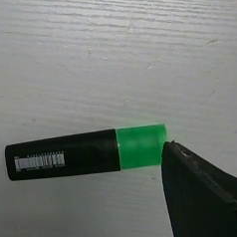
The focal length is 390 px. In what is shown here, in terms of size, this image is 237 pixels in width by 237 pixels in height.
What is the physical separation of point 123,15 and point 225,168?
12.3 cm

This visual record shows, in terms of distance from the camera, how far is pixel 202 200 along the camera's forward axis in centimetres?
10.6

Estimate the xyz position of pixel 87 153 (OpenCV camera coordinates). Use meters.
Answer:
(-0.020, 0.022, 0.249)

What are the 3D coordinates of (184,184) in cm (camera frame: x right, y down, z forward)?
(2.0, 2.0, 12.2)

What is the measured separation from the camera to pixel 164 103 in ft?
0.873

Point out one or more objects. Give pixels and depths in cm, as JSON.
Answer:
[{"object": "green marker", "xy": [101, 149], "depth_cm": 25.0}]

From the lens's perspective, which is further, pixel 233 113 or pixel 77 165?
pixel 233 113

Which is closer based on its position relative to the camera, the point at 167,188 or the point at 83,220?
the point at 167,188

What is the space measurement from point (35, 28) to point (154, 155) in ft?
0.373

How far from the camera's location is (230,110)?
0.271 metres

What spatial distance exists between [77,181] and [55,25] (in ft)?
0.347

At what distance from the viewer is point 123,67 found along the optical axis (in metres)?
0.261

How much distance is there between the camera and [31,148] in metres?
0.250

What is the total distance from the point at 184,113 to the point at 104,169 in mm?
65

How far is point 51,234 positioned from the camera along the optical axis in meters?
0.268

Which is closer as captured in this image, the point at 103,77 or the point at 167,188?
the point at 167,188

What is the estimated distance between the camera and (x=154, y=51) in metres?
0.262

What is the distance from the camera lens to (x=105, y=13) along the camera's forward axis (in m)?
0.256
